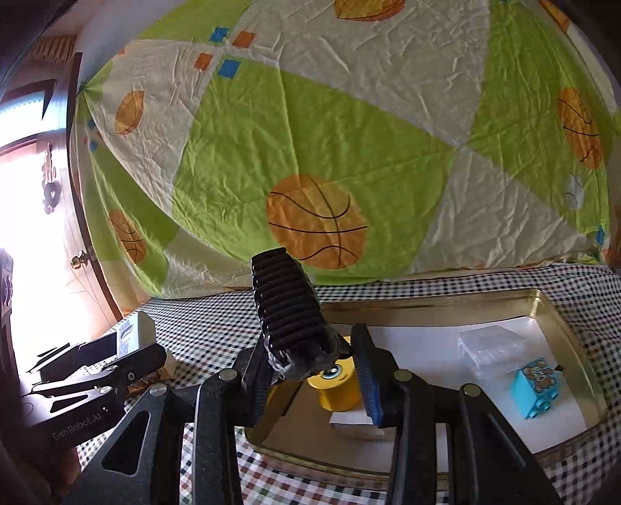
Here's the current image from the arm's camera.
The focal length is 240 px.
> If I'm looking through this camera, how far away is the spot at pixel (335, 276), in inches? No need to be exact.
16
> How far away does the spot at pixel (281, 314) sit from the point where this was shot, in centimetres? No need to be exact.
10
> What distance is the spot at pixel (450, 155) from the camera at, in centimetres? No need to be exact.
27
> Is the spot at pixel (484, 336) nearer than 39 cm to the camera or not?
yes
